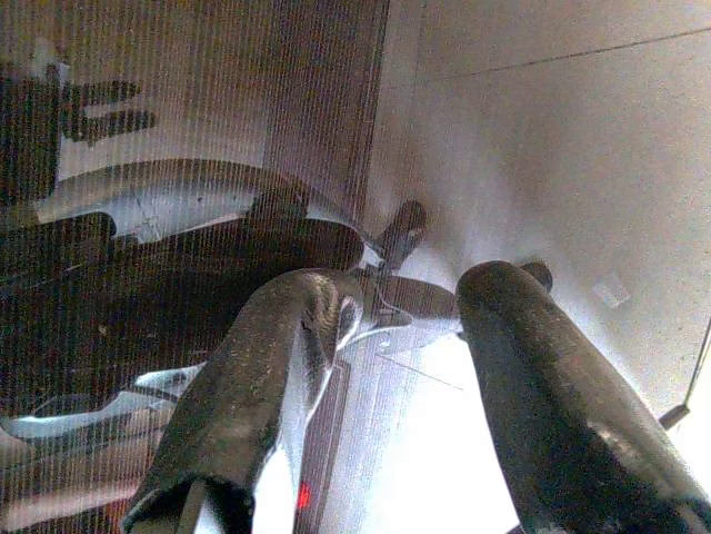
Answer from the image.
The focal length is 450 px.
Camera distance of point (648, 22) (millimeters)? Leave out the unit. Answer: 593
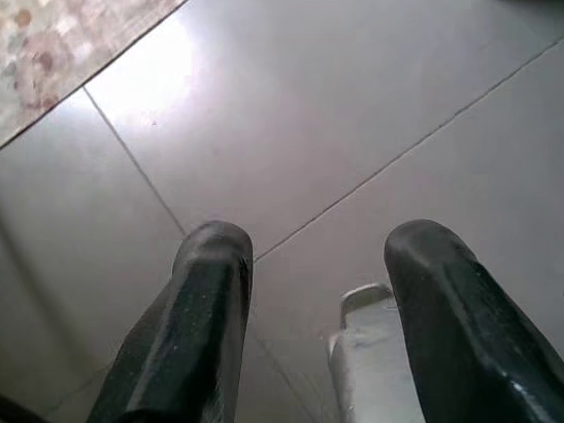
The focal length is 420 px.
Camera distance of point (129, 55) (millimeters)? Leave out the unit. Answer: 654
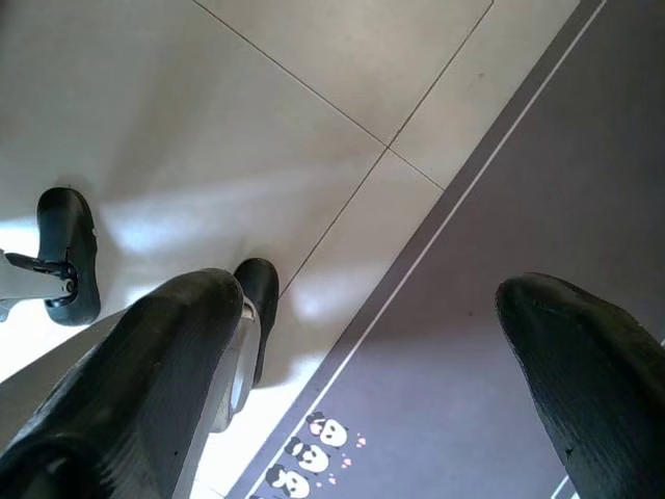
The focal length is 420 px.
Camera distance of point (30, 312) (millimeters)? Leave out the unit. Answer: 593
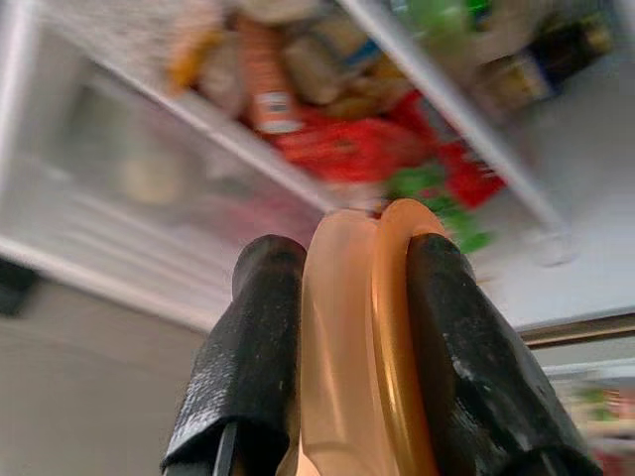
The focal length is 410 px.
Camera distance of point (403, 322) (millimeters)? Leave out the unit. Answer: 72
